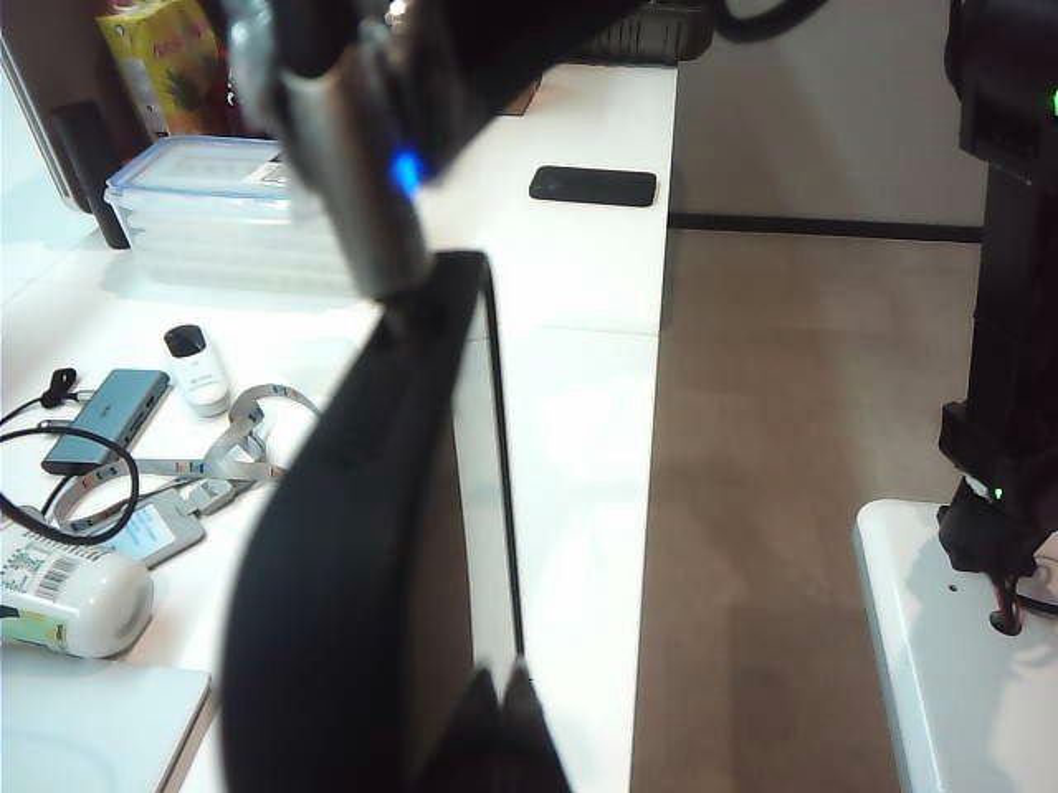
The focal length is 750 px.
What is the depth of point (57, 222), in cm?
96.5
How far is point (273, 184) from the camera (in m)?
0.786
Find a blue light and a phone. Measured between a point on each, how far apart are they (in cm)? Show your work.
Blue light: at (405, 169), depth: about 6.7 cm
Phone: at (582, 185), depth: about 100.8 cm
Offset in the image plane: about 27.3 cm
Depth offset = 100.8 - 6.7 = 94.1 cm
Total distance = sqrt(offset in the image plane^2 + depth offset^2) = sqrt(27.3^2 + 94.1^2) = 98.0 cm
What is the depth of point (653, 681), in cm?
128.2
